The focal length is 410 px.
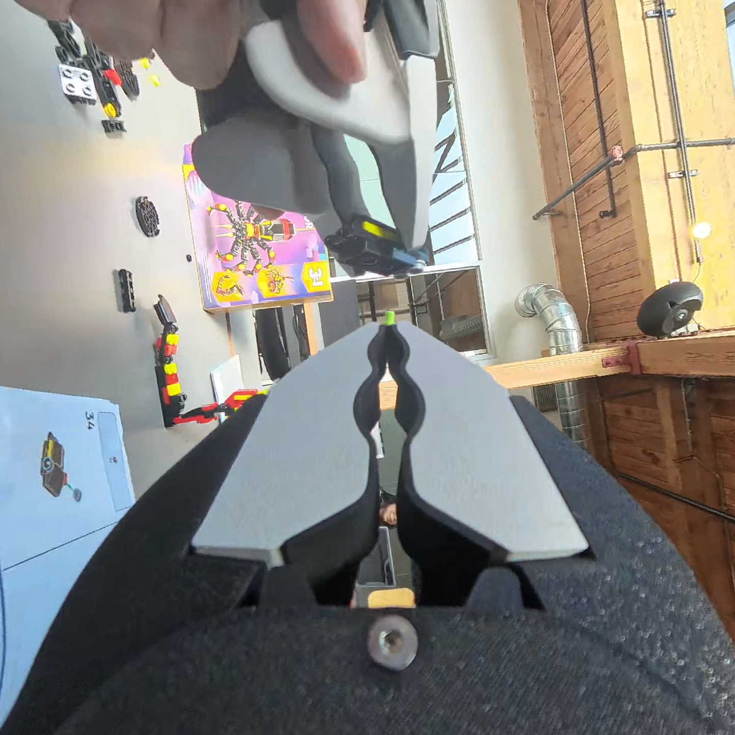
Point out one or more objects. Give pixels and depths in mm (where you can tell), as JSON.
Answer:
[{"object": "tiny lime-green pin", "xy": [390, 318]}, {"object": "purple set box", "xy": [252, 272], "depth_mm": 455}, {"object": "booklet", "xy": [25, 478], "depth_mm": 173}]

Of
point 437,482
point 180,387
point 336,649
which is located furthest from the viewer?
point 180,387

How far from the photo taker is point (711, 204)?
2860 millimetres

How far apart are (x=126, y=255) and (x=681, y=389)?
139.46 inches

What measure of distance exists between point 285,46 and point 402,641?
0.432ft

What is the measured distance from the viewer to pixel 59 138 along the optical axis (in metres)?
0.240

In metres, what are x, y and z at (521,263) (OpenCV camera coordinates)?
(1.604, -1.078, 4.128)

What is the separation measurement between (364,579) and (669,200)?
3.296 meters

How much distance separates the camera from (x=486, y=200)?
4104mm

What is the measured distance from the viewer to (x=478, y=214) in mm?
4102

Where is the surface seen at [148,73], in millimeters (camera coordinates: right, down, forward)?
(-203, -276, 390)

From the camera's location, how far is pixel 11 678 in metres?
0.150

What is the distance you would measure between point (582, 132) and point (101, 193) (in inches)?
186.24

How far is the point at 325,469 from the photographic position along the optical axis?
0.253ft

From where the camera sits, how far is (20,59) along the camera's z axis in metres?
0.217

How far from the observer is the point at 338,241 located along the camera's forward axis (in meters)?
0.142

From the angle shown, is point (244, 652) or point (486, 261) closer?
point (244, 652)

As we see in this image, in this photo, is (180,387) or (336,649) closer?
(336,649)
